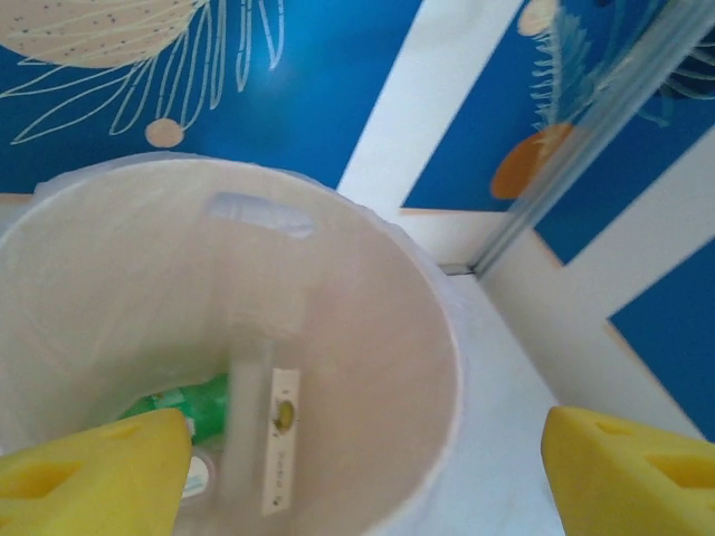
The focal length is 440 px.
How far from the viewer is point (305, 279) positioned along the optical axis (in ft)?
1.280

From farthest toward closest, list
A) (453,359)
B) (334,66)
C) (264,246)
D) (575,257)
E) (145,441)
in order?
(575,257), (334,66), (264,246), (453,359), (145,441)

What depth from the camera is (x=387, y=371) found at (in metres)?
0.361

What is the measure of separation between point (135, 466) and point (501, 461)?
2.048ft

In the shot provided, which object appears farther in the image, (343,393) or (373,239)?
(343,393)

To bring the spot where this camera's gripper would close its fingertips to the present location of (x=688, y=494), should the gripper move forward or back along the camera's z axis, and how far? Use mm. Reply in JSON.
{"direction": "back", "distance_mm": 34}

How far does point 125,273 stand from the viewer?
0.332 metres

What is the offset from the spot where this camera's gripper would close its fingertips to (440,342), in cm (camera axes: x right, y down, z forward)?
(5.5, 1.7, 21.0)

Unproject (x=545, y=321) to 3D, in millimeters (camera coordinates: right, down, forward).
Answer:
(345, 99, 805)

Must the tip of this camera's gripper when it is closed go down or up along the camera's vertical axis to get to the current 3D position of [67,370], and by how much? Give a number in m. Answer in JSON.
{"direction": "down", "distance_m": 0.036}

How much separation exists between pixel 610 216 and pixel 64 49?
73.8 cm

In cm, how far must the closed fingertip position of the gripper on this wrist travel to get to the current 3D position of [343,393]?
31.6

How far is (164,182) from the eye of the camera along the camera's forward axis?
0.306m

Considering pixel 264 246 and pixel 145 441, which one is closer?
pixel 145 441

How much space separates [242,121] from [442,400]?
0.361 m

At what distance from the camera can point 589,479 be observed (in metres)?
0.077

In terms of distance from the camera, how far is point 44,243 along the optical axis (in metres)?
0.240

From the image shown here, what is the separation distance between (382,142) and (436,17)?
159 mm

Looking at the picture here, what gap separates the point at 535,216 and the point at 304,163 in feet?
1.552

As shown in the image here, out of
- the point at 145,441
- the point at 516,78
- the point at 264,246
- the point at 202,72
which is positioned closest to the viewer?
the point at 145,441

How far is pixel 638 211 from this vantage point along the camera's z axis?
2.182ft

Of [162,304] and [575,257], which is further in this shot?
[575,257]

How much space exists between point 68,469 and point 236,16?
0.414m

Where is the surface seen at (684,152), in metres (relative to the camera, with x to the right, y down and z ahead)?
(0.459, -0.162, 0.612)

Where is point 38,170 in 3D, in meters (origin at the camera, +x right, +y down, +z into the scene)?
(-0.313, -0.095, 0.426)

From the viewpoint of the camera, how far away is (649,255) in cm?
65.6

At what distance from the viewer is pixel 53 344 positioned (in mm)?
267
